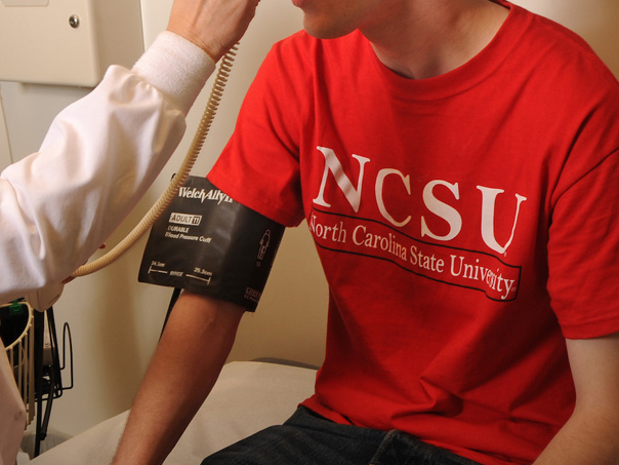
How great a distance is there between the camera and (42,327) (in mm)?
2061

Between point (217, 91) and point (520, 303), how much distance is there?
52 centimetres

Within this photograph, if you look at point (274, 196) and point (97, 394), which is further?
point (97, 394)

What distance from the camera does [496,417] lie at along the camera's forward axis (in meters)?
1.31

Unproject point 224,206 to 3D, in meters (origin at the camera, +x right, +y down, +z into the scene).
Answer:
(-0.13, -0.04, 1.46)

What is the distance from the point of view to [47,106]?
2326mm

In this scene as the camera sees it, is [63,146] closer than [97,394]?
Yes

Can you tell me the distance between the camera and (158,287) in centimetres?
225

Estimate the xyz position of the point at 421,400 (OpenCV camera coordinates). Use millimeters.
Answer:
(153, 233, 1344)

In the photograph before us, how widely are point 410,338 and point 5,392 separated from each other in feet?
1.85

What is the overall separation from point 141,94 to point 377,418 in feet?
2.09

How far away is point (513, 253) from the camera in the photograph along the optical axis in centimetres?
123

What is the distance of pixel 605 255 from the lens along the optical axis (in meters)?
1.16

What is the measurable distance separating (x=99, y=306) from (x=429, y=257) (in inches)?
50.4

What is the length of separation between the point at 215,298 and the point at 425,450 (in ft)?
1.22

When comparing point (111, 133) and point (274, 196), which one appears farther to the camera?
point (274, 196)

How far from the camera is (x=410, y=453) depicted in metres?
1.29

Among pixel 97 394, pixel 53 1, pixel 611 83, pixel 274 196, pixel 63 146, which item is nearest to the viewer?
pixel 63 146

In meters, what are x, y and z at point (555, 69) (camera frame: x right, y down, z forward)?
(0.31, -0.20, 1.22)

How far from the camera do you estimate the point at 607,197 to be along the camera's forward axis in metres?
1.16

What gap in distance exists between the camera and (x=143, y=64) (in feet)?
3.25

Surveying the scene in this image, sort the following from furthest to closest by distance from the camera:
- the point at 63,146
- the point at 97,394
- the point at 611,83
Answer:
the point at 97,394
the point at 611,83
the point at 63,146

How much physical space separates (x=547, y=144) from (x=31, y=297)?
750 millimetres
